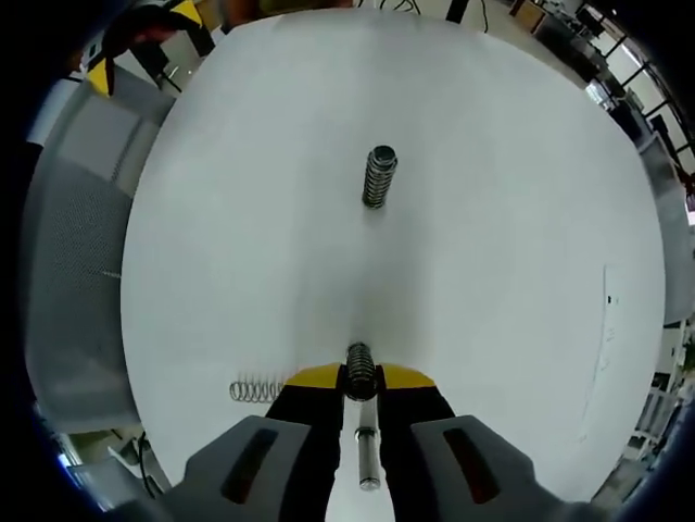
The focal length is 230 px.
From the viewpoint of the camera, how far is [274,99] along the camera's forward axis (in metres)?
0.169

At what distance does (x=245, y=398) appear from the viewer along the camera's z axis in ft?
0.462

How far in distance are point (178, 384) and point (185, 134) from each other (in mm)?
251

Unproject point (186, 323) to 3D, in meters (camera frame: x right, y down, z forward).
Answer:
(-0.139, 0.046, 0.146)

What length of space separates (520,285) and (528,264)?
0.067 feet

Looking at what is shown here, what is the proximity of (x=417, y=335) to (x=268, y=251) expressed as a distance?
0.389ft

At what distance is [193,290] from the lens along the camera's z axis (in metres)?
0.149

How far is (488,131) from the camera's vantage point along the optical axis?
171 mm

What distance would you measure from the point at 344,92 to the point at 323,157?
0.080 metres

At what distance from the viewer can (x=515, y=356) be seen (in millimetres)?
148

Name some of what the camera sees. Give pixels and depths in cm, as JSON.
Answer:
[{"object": "short silver metal pin", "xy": [368, 459], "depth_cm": 10.5}]

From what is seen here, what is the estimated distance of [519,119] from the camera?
176 mm

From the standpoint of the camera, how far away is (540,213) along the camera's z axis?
0.534ft

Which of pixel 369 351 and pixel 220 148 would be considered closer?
pixel 369 351

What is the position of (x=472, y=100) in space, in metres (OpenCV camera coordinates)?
(0.123, -0.177, 0.175)

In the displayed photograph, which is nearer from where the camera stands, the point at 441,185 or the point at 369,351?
the point at 369,351

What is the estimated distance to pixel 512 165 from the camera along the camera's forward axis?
0.167m
